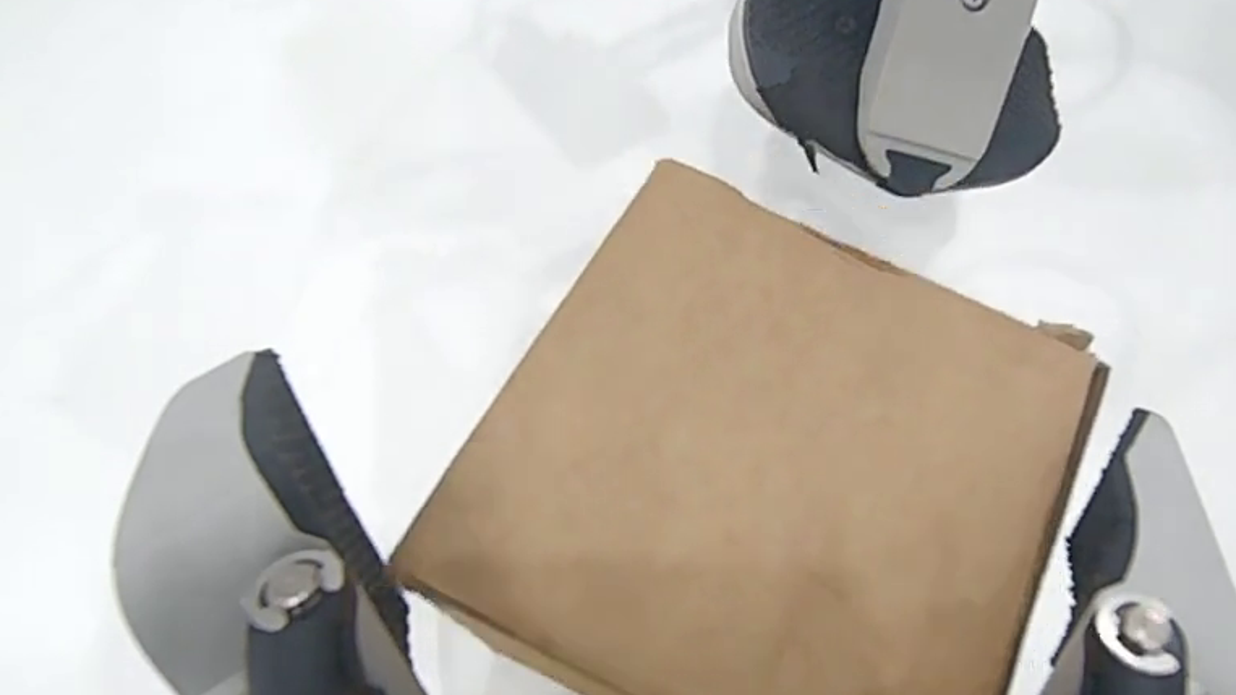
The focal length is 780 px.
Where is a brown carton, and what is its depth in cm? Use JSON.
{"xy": [775, 465], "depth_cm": 10.6}
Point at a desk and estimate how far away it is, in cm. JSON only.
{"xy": [225, 78], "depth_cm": 23.4}
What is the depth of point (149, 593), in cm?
7.4
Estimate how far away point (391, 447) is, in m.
0.188
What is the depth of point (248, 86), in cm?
23.4
